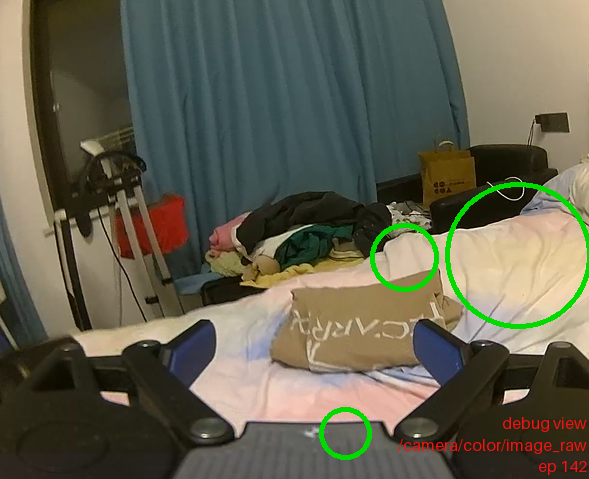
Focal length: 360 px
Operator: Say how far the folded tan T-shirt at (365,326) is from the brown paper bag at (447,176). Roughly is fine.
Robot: 4 ft or so.
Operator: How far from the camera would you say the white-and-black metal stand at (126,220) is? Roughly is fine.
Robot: 4 ft.
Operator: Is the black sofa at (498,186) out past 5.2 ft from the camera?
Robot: no
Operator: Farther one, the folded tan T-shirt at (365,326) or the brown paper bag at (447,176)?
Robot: The brown paper bag sits farther back.
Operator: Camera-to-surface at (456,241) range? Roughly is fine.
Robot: The surface at (456,241) sits about 2 ft away.
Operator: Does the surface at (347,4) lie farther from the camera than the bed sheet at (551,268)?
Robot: yes
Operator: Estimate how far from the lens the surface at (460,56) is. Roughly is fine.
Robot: Its depth is about 5 ft.
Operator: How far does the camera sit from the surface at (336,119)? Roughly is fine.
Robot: Roughly 5 ft.
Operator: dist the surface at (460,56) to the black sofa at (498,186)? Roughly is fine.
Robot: My estimate is 3 ft.
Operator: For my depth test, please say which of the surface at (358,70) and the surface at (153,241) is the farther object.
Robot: The surface at (358,70) is the more distant one.
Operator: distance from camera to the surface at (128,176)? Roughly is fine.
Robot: 4 ft.
